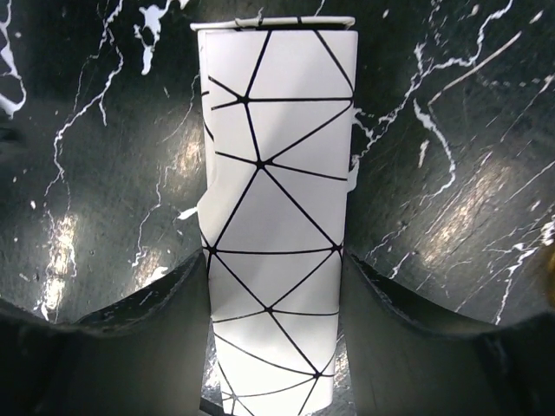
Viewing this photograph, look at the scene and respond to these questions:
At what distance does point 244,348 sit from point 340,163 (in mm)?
86

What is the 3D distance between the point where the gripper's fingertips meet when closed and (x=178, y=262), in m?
0.062

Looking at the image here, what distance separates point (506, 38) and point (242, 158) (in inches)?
4.03

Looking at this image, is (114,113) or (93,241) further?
(93,241)

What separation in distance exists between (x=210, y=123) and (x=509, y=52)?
0.109 m

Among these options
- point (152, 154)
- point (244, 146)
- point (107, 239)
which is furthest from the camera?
point (107, 239)

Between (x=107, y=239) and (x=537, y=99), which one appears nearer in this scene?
(x=537, y=99)

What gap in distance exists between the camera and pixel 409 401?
5.6cm

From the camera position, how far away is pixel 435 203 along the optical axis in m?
0.146

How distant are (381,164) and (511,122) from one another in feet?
0.165

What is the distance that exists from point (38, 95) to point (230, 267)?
0.124 metres

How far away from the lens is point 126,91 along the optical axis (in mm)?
149

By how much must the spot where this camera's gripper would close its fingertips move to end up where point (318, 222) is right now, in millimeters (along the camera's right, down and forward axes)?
(15, -16, -29)

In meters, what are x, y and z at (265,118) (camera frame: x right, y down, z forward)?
(-0.005, -0.029, 0.104)

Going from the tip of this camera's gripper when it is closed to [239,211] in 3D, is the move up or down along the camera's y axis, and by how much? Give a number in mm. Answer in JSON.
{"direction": "up", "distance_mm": 19}

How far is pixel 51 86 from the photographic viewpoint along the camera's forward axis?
153 millimetres

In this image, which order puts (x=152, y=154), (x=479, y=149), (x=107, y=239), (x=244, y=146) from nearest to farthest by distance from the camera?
(x=244, y=146) < (x=479, y=149) < (x=152, y=154) < (x=107, y=239)

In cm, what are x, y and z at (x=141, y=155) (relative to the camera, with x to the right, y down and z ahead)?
(-6.6, -2.7, 16.0)

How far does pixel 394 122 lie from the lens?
136mm

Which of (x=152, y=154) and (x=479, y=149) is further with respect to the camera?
(x=152, y=154)

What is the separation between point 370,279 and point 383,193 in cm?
5.4

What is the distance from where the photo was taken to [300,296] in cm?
13.1

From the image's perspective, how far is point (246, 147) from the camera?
0.354ft

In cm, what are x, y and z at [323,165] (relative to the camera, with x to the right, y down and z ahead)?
(1.4, -1.5, 11.2)

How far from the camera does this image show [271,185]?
0.113 m

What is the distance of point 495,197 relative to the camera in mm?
141

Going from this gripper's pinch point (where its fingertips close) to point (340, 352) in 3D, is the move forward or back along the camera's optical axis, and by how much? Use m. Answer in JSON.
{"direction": "back", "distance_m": 0.047}
